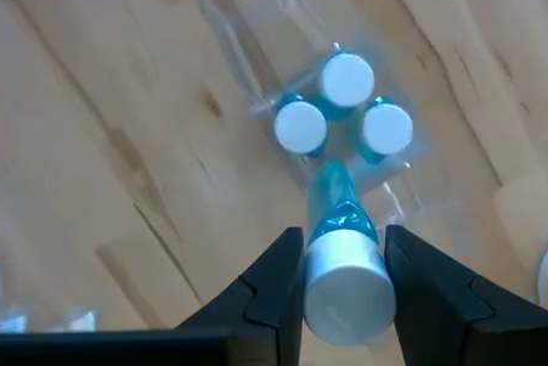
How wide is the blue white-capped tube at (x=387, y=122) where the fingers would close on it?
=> 0.027 meters.
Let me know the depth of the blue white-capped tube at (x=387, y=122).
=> 0.175 meters.
